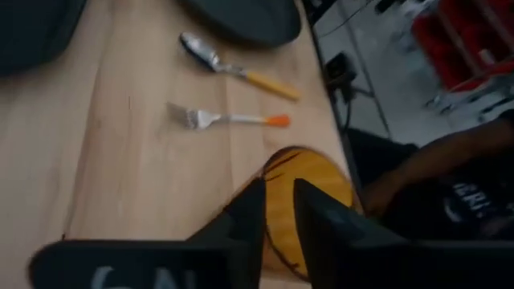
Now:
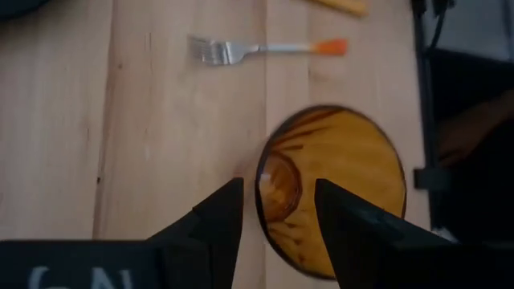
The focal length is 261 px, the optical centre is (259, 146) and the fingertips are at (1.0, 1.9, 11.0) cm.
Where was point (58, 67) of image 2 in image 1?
[36, 121]
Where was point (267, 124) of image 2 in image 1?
[234, 181]
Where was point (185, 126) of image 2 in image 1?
[160, 180]
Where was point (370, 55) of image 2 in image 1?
[306, 129]
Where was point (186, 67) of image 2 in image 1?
[162, 128]
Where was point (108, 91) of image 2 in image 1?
[84, 148]
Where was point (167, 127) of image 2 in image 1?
[143, 180]
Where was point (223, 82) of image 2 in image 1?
[195, 143]
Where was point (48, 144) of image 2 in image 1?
[14, 195]
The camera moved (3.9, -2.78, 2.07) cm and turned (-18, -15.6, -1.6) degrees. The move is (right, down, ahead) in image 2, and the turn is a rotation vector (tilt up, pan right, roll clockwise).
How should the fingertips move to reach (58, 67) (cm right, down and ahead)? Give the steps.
Match in image 1: (36, 121)
Lens distortion: small
Without the rotation = (36, 121) rotated by (18, 15.6, 1.6) degrees = (128, 40)
Disparity in x = 128 − 58 = 70 px
Pixels from centre = 128 − 259 = -131 px
Depth = (focal length × move right − pixels from centre × move ahead) ÷ disparity = (261 × 3.9 − (-131) × 2.07) ÷ 70 = (1017.9 − (-271.17)) ÷ 70 = 1289.07 ÷ 70 = 18.4 cm
Right of the camera ≈ -14.4 cm
Down from the camera ≈ -5.7 cm
From the fingertips = (right, down, depth) − fingertips = (-14.4, -5.7, 18.4) − (1.0, 1.9, 11.0) = (-15.4, -7.6, 7.4) cm
If I closed now, would that point be between the fingertips? no
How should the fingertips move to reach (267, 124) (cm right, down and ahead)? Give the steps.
Match in image 1: (234, 181)
Lens distortion: small
Without the rotation = (234, 181) rotated by (18, 15.6, 1.6) degrees = (306, 98)
Disparity in x = 306 − 267 = 39 px
Pixels from centre = 306 − 259 = 47 px
Depth = (focal length × move right − pixels from centre × move ahead) ÷ disparity = (261 × 3.9 − 47 × 2.07) ÷ 39 = (1017.9 − 97.29) ÷ 39 = 920.61 ÷ 39 = 23.6 cm
Right of the camera = (x − centre x) × depth ÷ focal length = (267 − 259) × 23.6 ÷ 261 = 0.7 cm
Down from the camera = (y − centre y) × depth ÷ focal length = (124 − 146) × 23.6 ÷ 261 = -2.0 cm
From the fingertips = (right, down, depth) − fingertips = (0.7, -2.0, 23.6) − (1.0, 1.9, 11.0) = (-0.3, -3.9, 12.6) cm
If I closed now, would that point be between the fingertips? no
